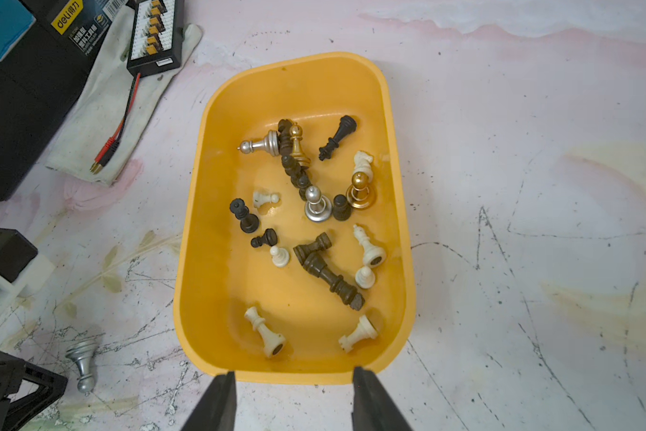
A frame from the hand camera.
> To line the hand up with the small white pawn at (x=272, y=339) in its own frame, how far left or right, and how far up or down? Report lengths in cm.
1.4 cm to the left and 11.0 cm down
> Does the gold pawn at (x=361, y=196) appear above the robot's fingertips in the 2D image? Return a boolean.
True
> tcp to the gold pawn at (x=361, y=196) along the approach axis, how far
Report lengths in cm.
19.0 cm
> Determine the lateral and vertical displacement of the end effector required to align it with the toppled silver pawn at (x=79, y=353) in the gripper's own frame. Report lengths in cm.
20.0 cm to the left and 16.4 cm down
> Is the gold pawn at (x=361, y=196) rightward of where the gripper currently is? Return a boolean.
True
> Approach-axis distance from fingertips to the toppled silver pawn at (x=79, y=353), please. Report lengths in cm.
14.9 cm
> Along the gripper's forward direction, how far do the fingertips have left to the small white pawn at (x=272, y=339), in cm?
11.8 cm
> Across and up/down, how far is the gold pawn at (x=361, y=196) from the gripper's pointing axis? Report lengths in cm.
6.2 cm to the right and 2.9 cm down
